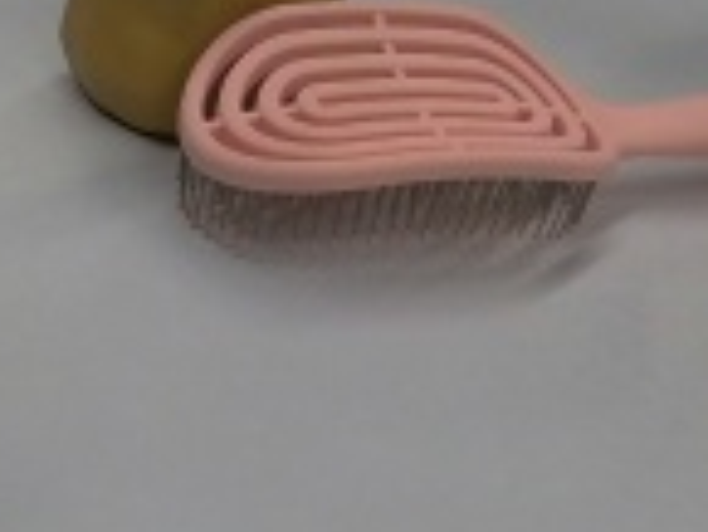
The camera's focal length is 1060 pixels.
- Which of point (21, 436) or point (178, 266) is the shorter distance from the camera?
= point (21, 436)
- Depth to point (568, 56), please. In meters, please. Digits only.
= 0.418
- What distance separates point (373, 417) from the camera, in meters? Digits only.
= 0.231
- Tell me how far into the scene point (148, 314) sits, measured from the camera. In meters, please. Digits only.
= 0.245
